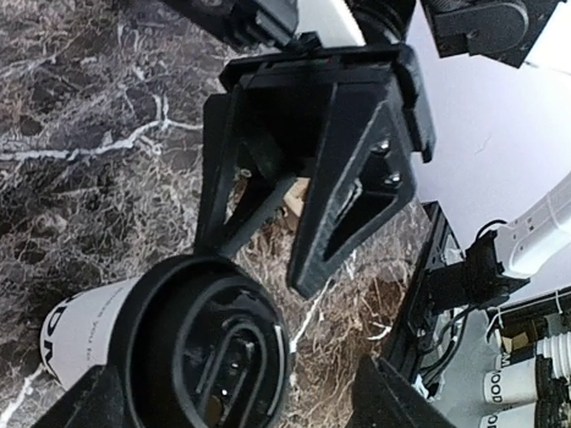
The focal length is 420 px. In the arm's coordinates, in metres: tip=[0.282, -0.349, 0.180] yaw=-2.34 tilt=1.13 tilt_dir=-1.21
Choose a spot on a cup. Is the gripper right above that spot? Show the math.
Cup: at (192, 332)
Spot straight below the gripper: (165, 385)
Gap right in the picture ≈ 0.010 m
Gap up in the picture ≈ 0.018 m
Picture right, in the arm's axes = (cos(yaw), sin(yaw)) = (cos(-2.34), sin(-2.34)) = (-0.696, -0.718)
Picture up, in the arm's axes = (-sin(yaw), cos(yaw)) = (0.718, -0.696)
Move = gap right * picture right + gap up * picture up = 0.010 * (-0.696, -0.718) + 0.018 * (0.718, -0.696) = (0.006, -0.020) m
Target = tip + move = (0.282, -0.349) + (0.006, -0.020) = (0.288, -0.369) m
Length of the move = sqrt(0.006^2 + (-0.020)^2) = 0.021 m
Lined up (within 0.02 m)? 0.021 >= 0.02, so no
